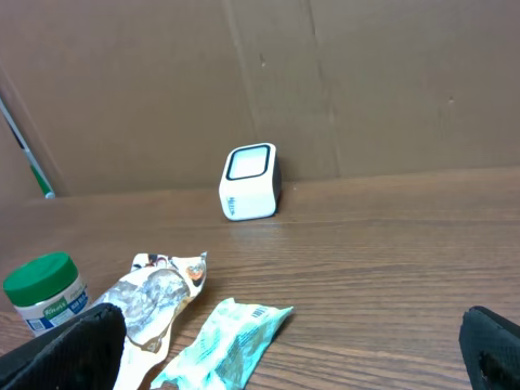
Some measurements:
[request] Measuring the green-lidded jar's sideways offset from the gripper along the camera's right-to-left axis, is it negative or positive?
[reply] positive
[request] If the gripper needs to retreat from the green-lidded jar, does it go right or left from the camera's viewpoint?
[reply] right
